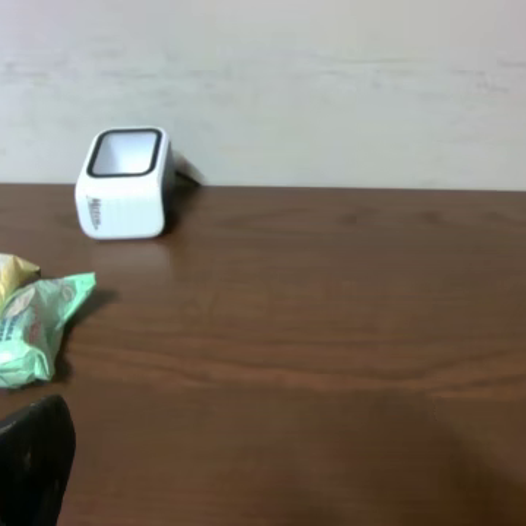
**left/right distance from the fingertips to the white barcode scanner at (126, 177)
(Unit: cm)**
18.3 to the left

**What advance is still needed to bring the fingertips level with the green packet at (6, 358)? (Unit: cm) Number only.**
17.7

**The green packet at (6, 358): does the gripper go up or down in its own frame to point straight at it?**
down

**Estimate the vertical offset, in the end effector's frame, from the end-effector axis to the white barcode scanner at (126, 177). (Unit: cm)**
5.0 down

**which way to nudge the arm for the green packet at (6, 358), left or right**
left

